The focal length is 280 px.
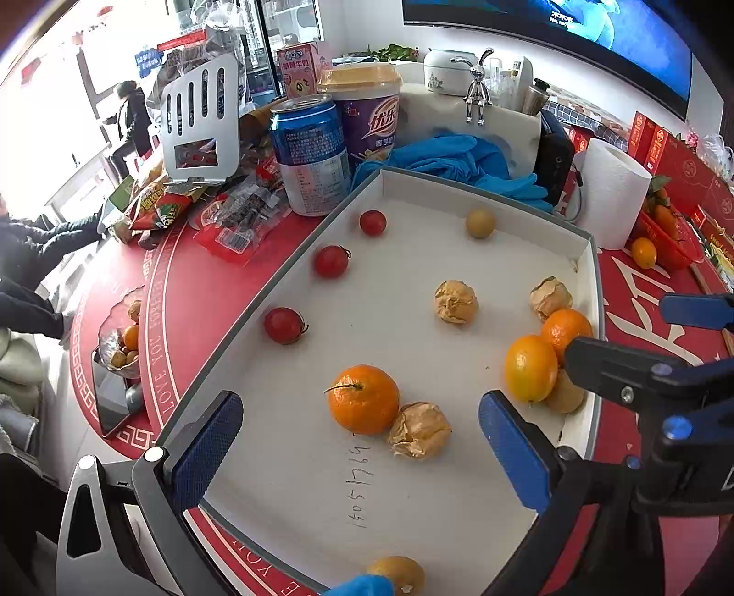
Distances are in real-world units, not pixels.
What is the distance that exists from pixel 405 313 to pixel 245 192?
0.674ft

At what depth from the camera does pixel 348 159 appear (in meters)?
0.231

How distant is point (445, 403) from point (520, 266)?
13.2 centimetres

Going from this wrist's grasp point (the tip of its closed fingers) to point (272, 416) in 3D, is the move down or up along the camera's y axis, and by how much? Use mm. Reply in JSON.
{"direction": "down", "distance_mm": 26}

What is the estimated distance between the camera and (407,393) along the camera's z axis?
0.155 meters

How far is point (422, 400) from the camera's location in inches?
5.99

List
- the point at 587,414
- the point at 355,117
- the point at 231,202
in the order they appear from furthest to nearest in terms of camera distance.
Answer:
the point at 231,202
the point at 355,117
the point at 587,414

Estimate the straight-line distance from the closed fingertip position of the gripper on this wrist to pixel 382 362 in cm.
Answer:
4.0

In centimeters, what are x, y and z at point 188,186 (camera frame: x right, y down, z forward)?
(-21.9, -16.1, 28.3)

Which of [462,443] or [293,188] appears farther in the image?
[293,188]

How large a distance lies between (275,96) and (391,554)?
2.386 metres

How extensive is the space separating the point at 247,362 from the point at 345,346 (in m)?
0.064

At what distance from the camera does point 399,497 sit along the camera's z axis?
0.122 metres

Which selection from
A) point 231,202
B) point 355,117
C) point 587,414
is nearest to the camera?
point 587,414

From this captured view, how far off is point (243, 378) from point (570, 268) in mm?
275

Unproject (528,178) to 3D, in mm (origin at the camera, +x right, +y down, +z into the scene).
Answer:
(157, -126, 207)

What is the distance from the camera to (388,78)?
0.185 m

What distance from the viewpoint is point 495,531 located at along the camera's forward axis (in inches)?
4.08

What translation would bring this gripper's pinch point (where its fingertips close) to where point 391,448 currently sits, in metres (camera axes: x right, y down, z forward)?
(0.017, 0.038, 0.007)

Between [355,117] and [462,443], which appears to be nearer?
[462,443]

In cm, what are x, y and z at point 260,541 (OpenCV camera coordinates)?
(-5.4, 12.5, 10.9)

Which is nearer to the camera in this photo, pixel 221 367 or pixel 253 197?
pixel 221 367

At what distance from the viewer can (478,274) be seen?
200 millimetres

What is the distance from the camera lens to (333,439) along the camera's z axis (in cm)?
14.3

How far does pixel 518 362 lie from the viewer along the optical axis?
0.133 m

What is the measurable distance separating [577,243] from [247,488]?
0.304 m

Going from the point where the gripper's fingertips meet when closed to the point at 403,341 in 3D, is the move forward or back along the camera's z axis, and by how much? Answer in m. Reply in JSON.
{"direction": "forward", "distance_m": 0.044}
